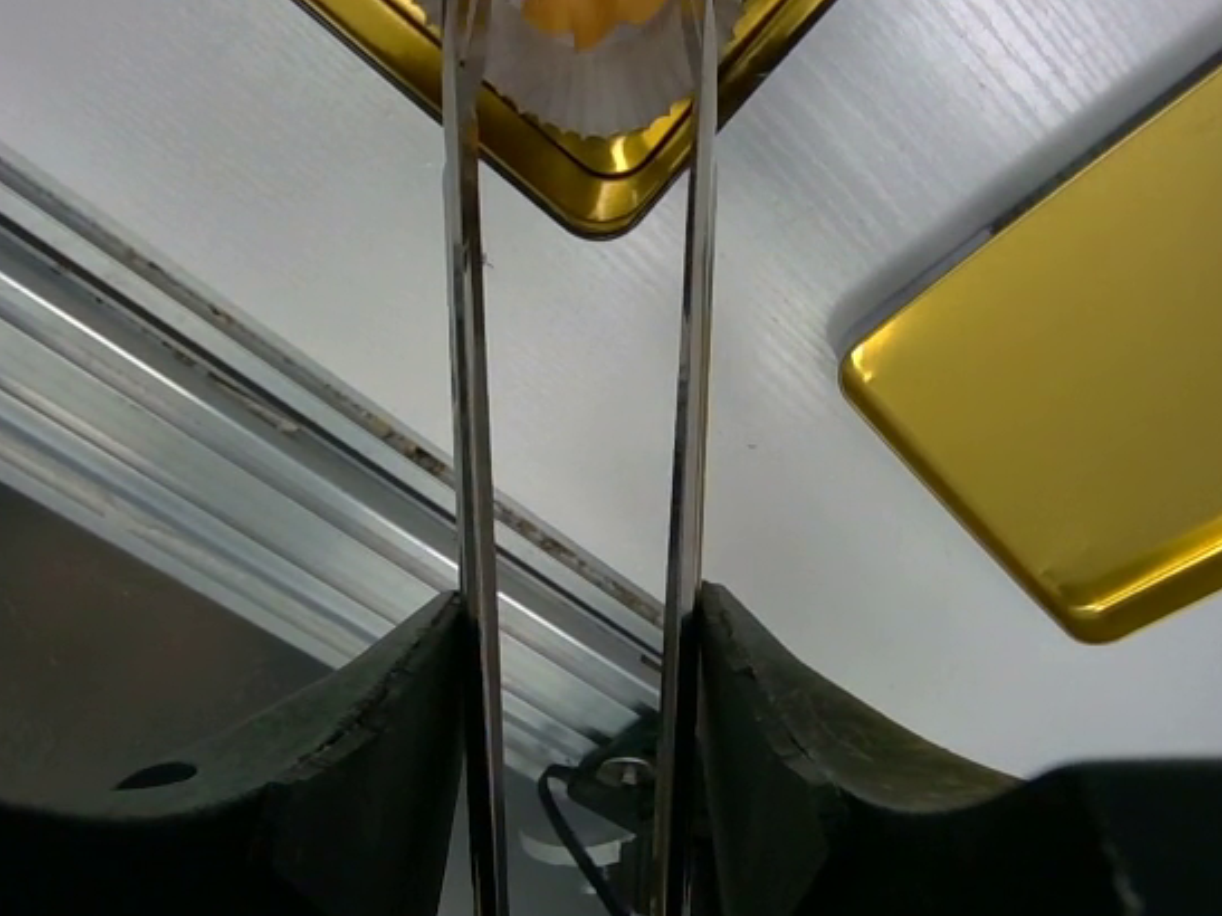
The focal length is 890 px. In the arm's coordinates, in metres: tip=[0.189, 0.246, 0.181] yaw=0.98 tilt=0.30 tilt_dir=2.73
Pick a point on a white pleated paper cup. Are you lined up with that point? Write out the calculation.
White pleated paper cup: pixel (613, 88)
Going straight down, the gripper lands at: (624, 277)
Error right in the picture ≈ -0.001 m
Error up in the picture ≈ 0.062 m
Picture right, in the arm's axes = (cos(yaw), sin(yaw)) = (cos(0.98), sin(0.98)) = (0.557, 0.830)
Picture up, in the arm's axes = (-sin(yaw), cos(yaw)) = (-0.830, 0.557)
Move = error right * picture right + error up * picture up = -0.001 * (0.557, 0.830) + 0.062 * (-0.830, 0.557) = (-0.052, 0.034) m
New position = tip + move = (0.189, 0.246) + (-0.052, 0.034) = (0.137, 0.280) m
Length of the move = sqrt((-0.052)^2 + 0.034^2) = 0.062 m
Lined up (within 0.02 m)? 0.062 >= 0.02, so no
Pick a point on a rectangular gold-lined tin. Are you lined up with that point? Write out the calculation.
Rectangular gold-lined tin: pixel (1104, 389)
Going straight down, the gripper lands at: (624, 277)
Error right in the picture ≈ 0.161 m
Error up in the picture ≈ -0.037 m
Picture right, in the arm's axes = (cos(yaw), sin(yaw)) = (cos(0.98), sin(0.98)) = (0.557, 0.830)
Picture up, in the arm's axes = (-sin(yaw), cos(yaw)) = (-0.830, 0.557)
Move = error right * picture right + error up * picture up = 0.161 * (0.557, 0.830) + (-0.037) * (-0.830, 0.557) = (0.120, 0.113) m
New position = tip + move = (0.189, 0.246) + (0.120, 0.113) = (0.309, 0.359) m
Length of the move = sqrt(0.120^2 + 0.113^2) = 0.165 m
Lined up (within 0.02 m)? 0.165 >= 0.02, so no
